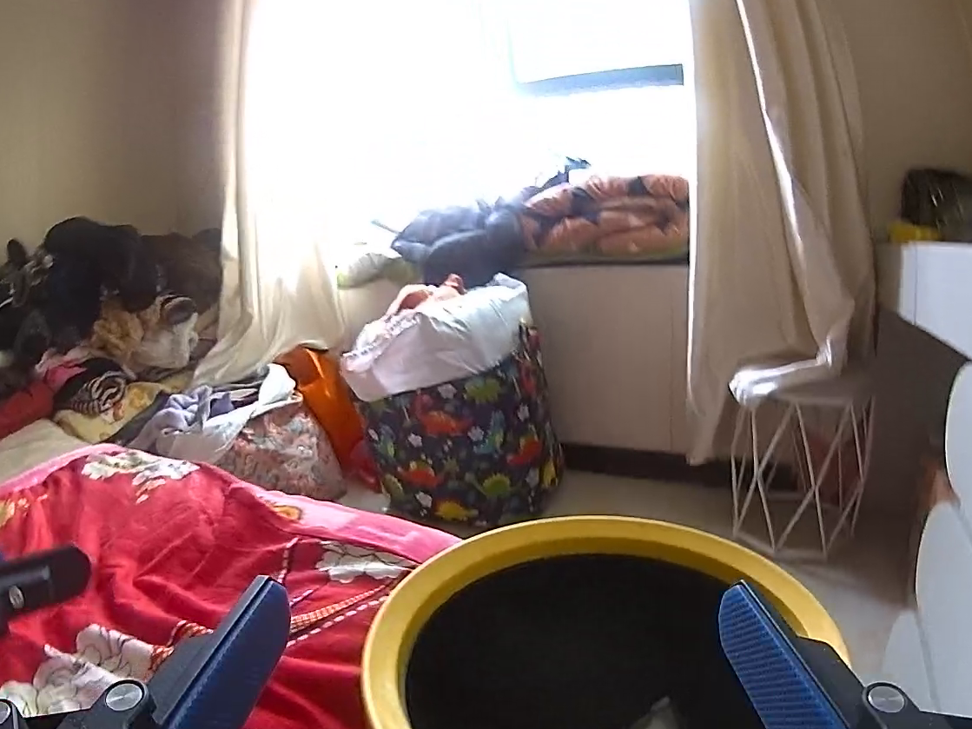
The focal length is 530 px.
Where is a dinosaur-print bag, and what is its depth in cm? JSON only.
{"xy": [463, 452], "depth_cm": 130.6}
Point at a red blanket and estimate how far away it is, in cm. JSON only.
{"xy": [178, 539], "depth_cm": 42.9}
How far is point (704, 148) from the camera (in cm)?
104.6
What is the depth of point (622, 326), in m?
1.461
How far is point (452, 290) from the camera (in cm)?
139.0
